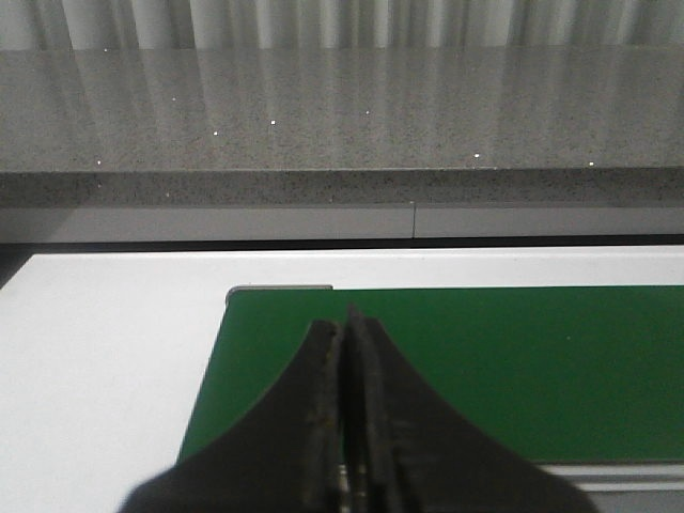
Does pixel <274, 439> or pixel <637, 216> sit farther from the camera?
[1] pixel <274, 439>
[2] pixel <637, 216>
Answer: 2
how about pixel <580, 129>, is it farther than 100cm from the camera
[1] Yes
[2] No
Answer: 2
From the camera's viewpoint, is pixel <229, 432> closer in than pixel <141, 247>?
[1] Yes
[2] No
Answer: 1
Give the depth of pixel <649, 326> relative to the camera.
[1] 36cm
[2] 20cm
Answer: 1
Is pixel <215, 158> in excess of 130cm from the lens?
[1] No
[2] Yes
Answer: 1
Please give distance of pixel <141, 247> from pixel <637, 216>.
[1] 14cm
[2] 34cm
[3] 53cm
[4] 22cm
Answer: 3
